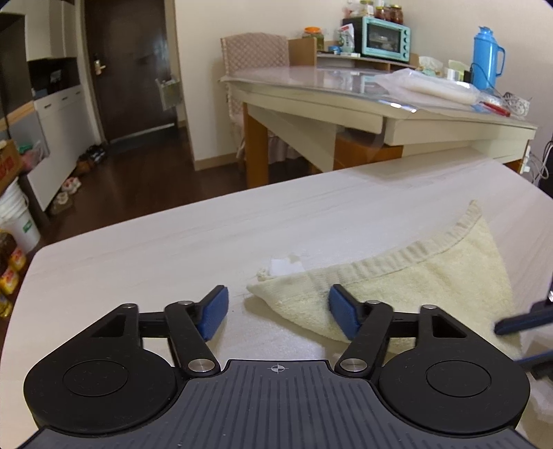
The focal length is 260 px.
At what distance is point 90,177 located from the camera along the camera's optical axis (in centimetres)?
191.0

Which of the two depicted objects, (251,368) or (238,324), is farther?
(238,324)

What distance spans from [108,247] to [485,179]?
20.99 inches

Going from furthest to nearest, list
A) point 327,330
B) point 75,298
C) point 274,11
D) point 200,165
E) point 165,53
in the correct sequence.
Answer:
point 165,53, point 200,165, point 274,11, point 75,298, point 327,330

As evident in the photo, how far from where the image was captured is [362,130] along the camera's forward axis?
371 millimetres

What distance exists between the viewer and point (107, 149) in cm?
244.2

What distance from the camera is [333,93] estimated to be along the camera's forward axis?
1.092ft

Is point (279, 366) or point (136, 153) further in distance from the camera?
point (136, 153)

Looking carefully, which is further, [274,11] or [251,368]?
[274,11]

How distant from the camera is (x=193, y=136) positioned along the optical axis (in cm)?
164.5

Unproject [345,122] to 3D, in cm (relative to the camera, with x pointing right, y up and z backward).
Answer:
(9.9, 15.4, -34.6)

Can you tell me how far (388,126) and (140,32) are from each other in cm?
312.7

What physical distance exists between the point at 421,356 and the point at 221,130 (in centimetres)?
181.6

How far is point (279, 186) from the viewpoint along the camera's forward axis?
0.301m

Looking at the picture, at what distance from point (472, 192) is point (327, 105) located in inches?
9.71

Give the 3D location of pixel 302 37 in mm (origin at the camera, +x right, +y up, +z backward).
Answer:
(173, 1269, -1379)

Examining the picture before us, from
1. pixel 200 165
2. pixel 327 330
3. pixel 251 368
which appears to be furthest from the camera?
pixel 200 165

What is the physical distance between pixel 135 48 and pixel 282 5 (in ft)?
6.300

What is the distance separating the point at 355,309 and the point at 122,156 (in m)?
2.762

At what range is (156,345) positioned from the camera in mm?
137

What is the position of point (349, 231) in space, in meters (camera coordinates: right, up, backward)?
(0.067, -0.003, -0.232)

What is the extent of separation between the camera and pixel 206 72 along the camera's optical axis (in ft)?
4.609

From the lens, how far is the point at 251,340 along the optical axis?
0.151 meters
